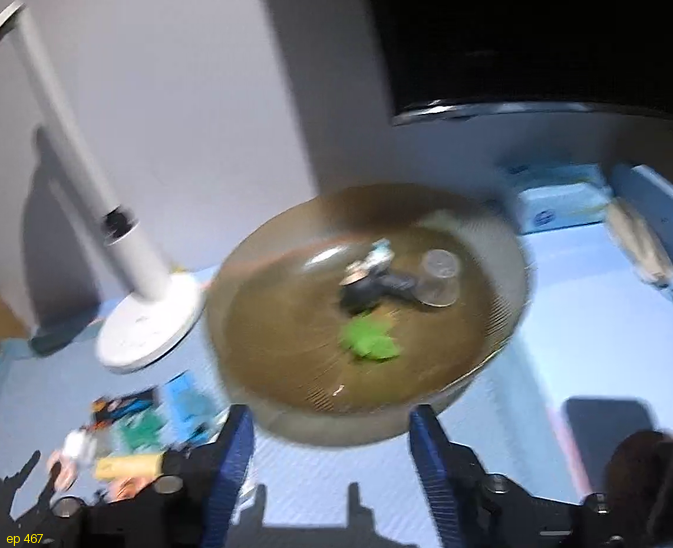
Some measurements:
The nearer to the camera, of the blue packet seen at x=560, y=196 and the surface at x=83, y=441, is the surface at x=83, y=441.
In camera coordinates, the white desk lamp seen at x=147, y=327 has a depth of 38.9 centimetres.
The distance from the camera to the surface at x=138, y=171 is 39.8 centimetres.
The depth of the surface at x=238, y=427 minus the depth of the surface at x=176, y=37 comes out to -21.2 centimetres.
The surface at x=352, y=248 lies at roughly 40.4 centimetres from the camera.
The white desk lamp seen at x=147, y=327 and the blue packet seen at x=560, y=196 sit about 51.5 centimetres from each other.
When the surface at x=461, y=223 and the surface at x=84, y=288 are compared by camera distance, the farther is the surface at x=84, y=288.
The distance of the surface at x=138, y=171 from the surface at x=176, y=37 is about 17.5 centimetres.
